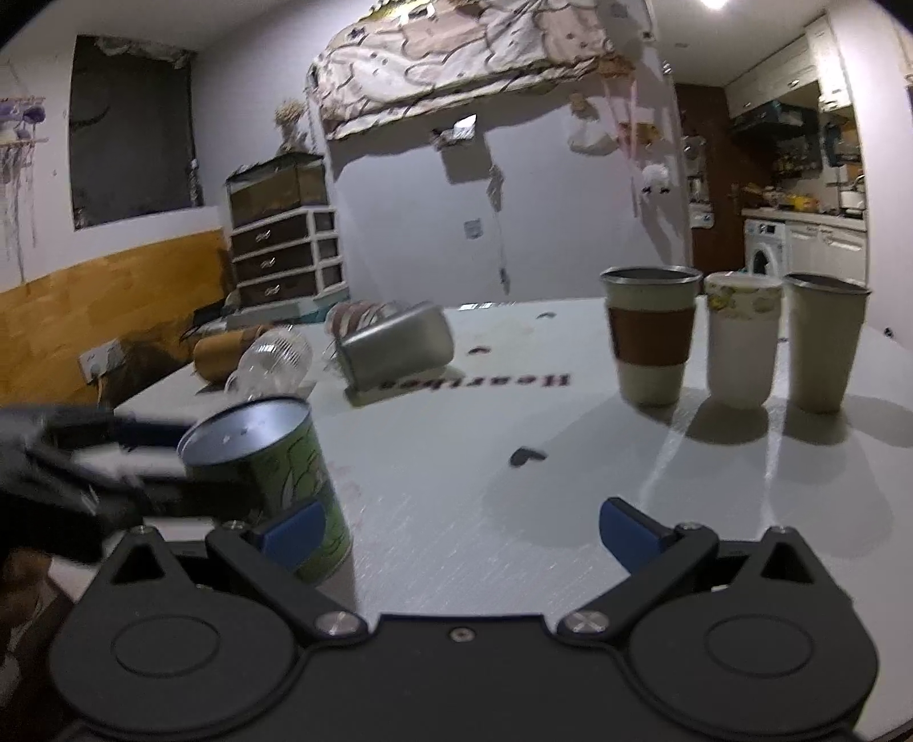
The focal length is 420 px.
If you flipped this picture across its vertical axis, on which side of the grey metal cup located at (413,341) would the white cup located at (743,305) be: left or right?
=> left
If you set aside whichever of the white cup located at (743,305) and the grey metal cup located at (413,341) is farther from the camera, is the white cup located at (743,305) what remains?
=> yes
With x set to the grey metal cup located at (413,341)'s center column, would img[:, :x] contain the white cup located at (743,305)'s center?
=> no
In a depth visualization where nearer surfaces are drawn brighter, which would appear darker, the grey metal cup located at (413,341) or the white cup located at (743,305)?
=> the grey metal cup
